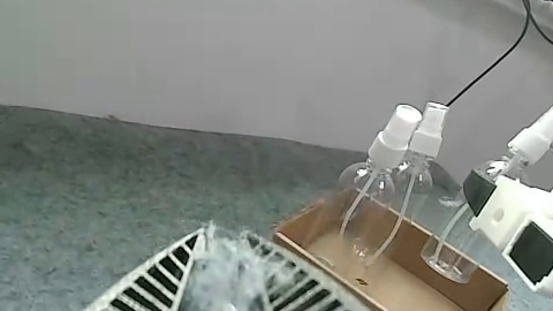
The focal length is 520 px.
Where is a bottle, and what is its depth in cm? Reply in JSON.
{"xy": [362, 230], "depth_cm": 46.1}
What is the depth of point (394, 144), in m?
0.350
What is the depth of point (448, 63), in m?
0.653
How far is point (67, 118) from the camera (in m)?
0.473
